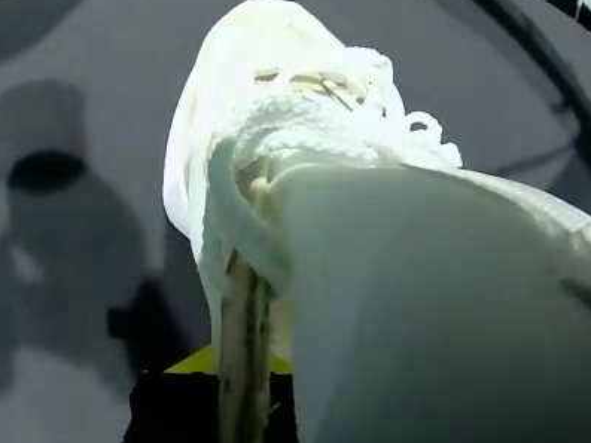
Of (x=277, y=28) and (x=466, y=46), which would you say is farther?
(x=466, y=46)

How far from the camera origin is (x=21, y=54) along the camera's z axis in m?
0.161

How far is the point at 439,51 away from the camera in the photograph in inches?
8.53

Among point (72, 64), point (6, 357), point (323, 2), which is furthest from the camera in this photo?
point (323, 2)

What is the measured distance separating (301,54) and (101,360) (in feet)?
0.728

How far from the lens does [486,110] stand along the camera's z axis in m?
0.215

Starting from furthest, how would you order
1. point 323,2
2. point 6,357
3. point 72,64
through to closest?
point 323,2 → point 72,64 → point 6,357

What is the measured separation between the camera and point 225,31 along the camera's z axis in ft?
0.573

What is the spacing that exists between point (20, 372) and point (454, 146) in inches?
13.25

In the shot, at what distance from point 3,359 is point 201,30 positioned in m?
0.274

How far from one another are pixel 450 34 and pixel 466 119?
91mm

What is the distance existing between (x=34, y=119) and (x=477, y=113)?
333 mm

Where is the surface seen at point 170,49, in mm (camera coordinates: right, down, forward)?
(-81, -119, 180)

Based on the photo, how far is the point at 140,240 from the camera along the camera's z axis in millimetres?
160

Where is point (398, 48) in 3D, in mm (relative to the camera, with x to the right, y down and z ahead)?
(84, -132, 209)

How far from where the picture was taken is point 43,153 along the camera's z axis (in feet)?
0.512

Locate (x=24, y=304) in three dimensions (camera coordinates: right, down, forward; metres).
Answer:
(-0.169, 0.053, 0.140)

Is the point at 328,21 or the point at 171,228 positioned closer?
the point at 171,228

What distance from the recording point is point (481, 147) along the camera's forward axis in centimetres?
20.7

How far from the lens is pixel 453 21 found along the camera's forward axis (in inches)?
9.02

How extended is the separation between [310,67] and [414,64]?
95 mm

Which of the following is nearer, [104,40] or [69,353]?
[69,353]

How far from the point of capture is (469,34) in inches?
9.05
